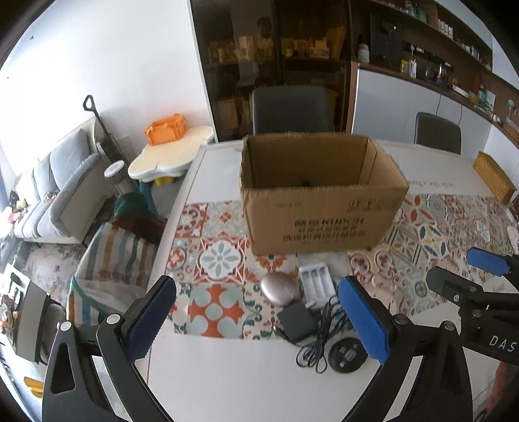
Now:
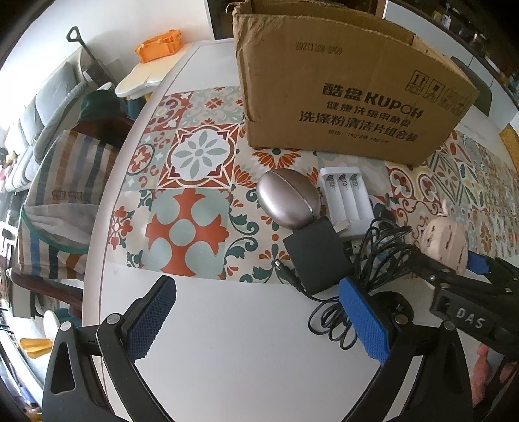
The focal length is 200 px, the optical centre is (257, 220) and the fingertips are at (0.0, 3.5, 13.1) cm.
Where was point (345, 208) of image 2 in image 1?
[316, 290]
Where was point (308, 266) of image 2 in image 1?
[291, 328]
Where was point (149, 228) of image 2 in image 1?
[190, 308]
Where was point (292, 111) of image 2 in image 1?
[278, 236]
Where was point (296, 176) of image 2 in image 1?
[283, 276]
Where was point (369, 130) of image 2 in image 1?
[329, 237]
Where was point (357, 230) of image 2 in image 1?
[321, 304]
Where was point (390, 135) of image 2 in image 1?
[345, 236]
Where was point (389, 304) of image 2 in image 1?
[344, 345]
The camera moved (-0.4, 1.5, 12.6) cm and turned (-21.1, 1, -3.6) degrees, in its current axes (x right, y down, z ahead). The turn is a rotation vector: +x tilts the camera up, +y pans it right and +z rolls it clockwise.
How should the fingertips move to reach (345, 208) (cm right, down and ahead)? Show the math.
Same point in image 1: (316, 290)
Lens distortion: small
Without the rotation = (316, 290) rotated by (21.1, -1, 3.6) degrees = (307, 217)
Shift in x = 307 - 345 = -38 px
Pixels from centre = 307 - 257 = 50 px
Depth = (focal length * move right - pixels from centre * move ahead) / shift = (200 * (-0.4) - 50 * 12.6) / (-38) = (-80 - 630) / (-38) = -710 / (-38) = 18.7 cm
Right of the camera: about 8.9 cm
Down from the camera: about -1.2 cm
Offset = (right, down, depth) - fingertips = (8.9, -1.2, 18.7) - (0.0, 3.5, 13.1) = (8.9, -4.7, 5.6) cm
Between the fingers? no
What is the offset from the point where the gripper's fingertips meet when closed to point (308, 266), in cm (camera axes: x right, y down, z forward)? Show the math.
Same point in image 1: (291, 328)
Lens distortion: too large to triangulate
Depth: about 14.4 cm
Right of the camera: about 3.8 cm
Down from the camera: about 3.5 cm
Offset = (right, down, depth) - fingertips = (3.8, 3.5, 14.4) - (0.0, 3.5, 13.1) = (3.8, 0.0, 1.3) cm
Between the fingers? maybe
